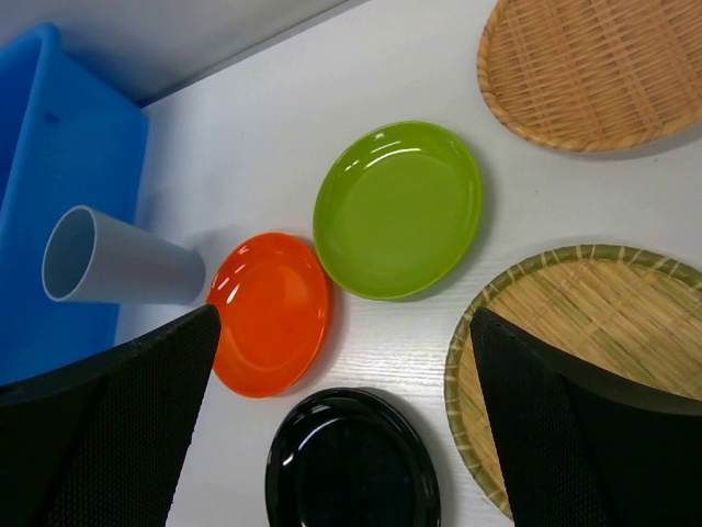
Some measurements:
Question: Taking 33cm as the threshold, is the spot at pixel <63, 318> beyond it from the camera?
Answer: Yes.

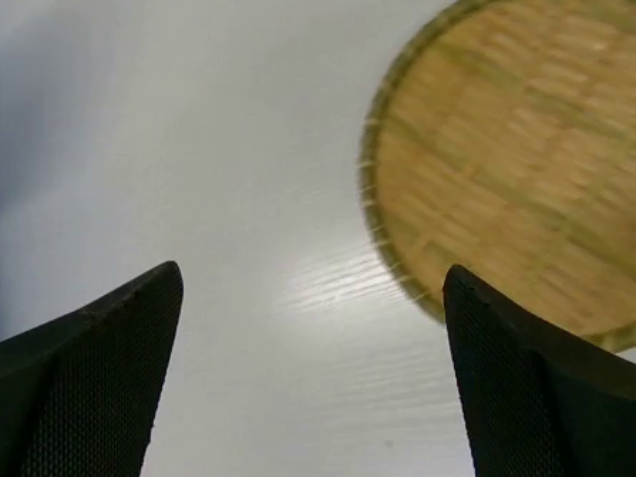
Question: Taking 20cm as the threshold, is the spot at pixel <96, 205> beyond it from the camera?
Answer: Yes.

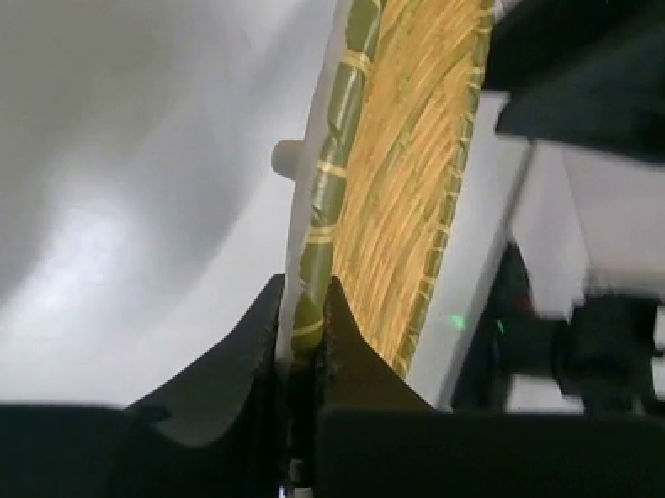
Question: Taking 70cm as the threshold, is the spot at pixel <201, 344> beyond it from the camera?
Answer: No.

